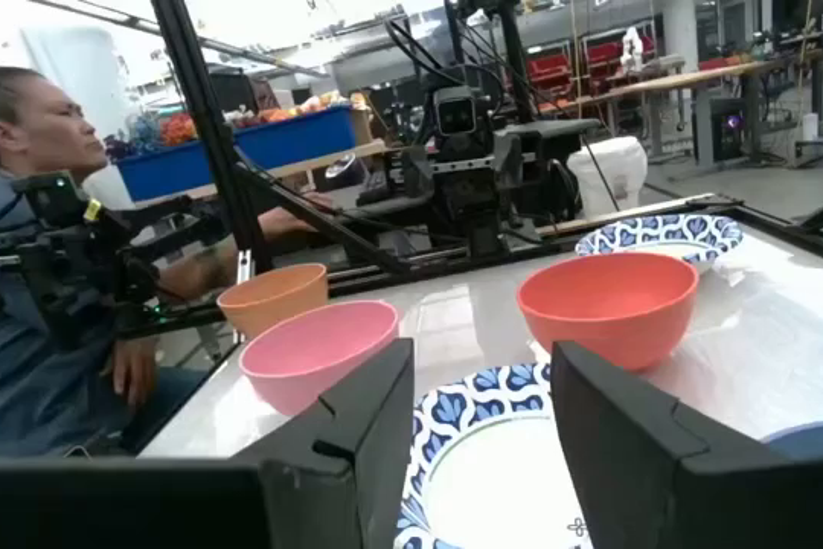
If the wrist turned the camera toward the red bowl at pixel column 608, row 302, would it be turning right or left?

right

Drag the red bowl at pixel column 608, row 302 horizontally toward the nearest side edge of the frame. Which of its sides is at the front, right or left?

right

